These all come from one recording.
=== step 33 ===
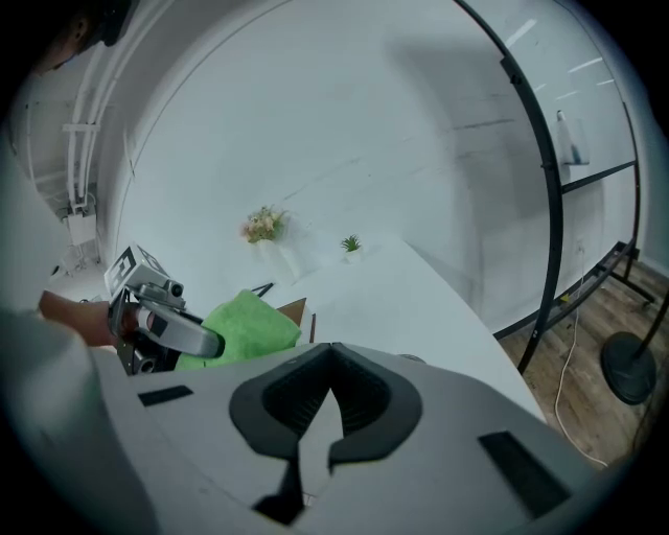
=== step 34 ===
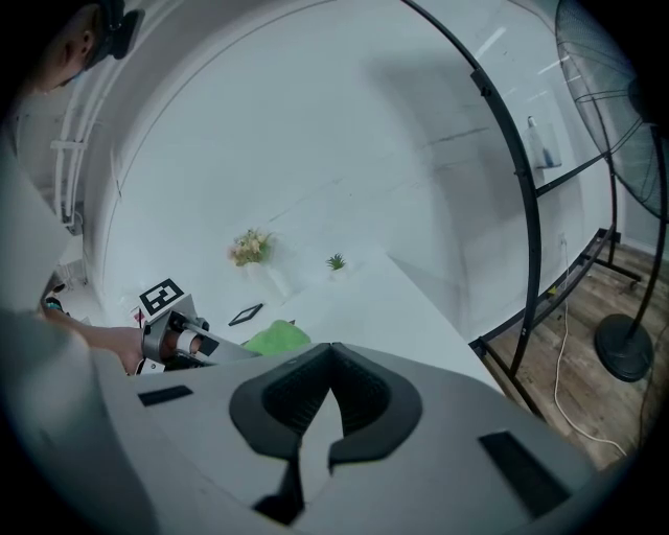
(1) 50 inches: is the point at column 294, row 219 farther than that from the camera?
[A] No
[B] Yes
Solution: A
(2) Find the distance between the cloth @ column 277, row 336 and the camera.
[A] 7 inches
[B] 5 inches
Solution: A
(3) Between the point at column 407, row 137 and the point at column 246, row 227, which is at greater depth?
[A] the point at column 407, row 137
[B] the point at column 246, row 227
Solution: B
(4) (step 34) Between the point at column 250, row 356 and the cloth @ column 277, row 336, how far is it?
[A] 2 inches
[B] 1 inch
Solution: A
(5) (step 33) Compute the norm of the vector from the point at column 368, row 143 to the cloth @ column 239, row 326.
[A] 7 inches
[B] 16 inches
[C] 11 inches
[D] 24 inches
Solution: D
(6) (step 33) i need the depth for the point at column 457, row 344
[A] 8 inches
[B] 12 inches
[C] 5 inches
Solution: C
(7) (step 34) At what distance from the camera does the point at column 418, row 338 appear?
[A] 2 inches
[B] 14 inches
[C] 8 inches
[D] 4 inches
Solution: C
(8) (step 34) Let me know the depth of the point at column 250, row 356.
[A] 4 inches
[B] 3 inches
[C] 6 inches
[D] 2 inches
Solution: C
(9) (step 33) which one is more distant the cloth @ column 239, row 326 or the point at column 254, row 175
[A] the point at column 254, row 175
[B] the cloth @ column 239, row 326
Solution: A
